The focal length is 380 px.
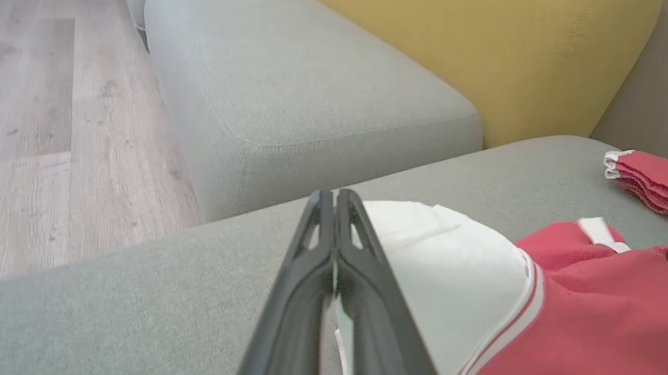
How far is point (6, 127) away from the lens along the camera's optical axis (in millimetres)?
1038

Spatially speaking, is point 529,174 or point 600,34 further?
point 600,34

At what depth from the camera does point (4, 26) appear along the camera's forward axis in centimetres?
158.7

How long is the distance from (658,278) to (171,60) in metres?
0.957

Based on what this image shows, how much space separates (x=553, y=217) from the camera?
0.445 meters

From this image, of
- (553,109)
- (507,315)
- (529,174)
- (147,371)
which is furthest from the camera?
(553,109)

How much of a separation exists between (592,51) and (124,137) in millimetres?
1185

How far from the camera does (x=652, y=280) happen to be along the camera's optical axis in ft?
0.999

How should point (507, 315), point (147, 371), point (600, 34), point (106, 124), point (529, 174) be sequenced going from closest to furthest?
point (507, 315), point (147, 371), point (529, 174), point (600, 34), point (106, 124)

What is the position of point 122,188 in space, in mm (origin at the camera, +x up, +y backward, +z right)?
(-3, -922, -523)

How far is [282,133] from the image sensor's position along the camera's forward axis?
0.588 meters

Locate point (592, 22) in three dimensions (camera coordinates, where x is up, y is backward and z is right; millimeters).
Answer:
(297, -650, 466)

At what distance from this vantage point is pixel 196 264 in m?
0.341

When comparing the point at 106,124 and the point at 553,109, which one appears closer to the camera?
the point at 553,109

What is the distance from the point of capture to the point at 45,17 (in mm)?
1748

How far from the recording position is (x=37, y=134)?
3.404 ft

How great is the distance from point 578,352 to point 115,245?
822mm

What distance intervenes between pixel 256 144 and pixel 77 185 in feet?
2.010

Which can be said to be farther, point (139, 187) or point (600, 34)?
point (139, 187)

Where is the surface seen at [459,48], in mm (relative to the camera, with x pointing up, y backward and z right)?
(327, -866, 293)

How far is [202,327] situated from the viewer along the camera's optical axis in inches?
11.32

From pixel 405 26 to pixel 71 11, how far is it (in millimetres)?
1827

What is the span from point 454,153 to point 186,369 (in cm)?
63.0
